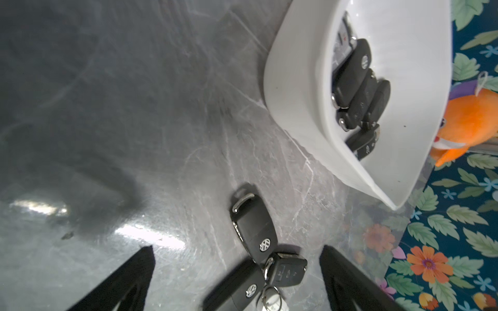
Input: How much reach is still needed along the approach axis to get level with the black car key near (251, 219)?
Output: 1.9 in
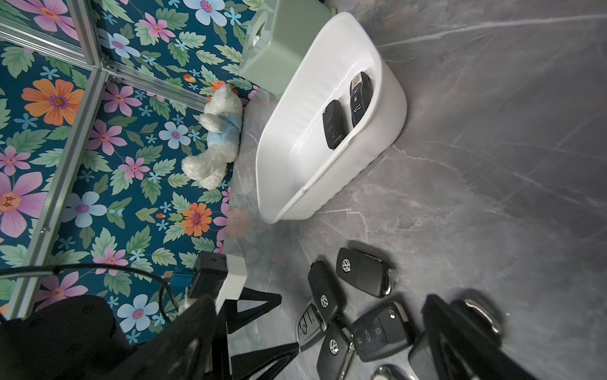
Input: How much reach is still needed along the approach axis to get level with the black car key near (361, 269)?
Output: 3.7 in
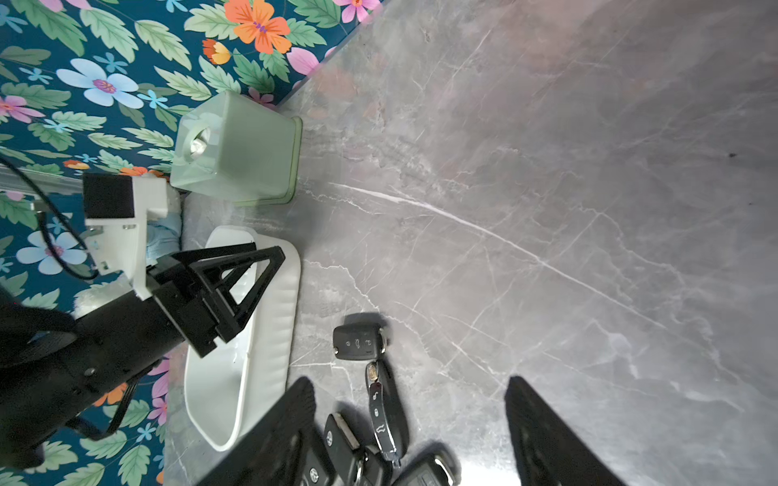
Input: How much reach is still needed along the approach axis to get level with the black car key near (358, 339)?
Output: 5.6 in
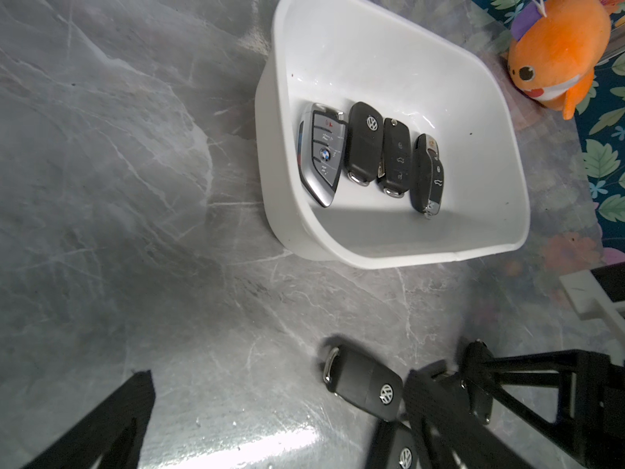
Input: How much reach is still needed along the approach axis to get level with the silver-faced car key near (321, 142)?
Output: 5.7 in
